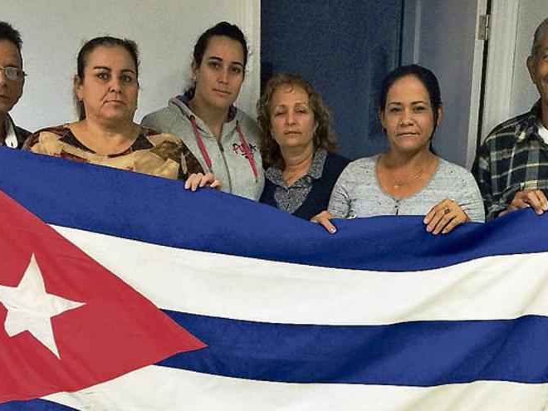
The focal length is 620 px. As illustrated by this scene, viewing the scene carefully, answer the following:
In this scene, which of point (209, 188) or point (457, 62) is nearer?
point (209, 188)

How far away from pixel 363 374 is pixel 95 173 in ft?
2.85

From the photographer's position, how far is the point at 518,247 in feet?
5.03

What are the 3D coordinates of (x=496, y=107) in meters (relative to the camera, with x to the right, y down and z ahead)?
(0.93, -0.41, 2.57)

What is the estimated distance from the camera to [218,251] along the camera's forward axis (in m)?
1.64

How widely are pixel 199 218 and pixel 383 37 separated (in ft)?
6.88

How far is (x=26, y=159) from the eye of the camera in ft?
5.41

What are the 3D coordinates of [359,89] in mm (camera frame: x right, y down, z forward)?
(459, -627, 3345)

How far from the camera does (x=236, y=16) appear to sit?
101 inches

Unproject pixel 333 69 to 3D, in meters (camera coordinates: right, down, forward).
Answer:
(0.32, -0.72, 3.31)

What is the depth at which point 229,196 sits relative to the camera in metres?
1.65

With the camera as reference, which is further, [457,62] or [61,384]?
[457,62]

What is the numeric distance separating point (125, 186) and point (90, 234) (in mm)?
152

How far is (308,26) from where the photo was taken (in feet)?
10.6

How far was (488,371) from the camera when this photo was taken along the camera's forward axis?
61.1 inches

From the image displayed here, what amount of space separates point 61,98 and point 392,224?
5.16 feet

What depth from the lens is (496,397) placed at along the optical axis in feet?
5.10

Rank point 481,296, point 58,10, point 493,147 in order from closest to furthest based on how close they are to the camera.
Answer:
point 481,296, point 493,147, point 58,10

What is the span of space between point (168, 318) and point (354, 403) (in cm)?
53

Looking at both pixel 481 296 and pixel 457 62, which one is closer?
pixel 481 296

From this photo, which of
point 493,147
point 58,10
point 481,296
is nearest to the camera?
point 481,296

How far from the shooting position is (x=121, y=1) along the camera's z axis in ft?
8.22

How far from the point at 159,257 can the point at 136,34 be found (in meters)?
1.24
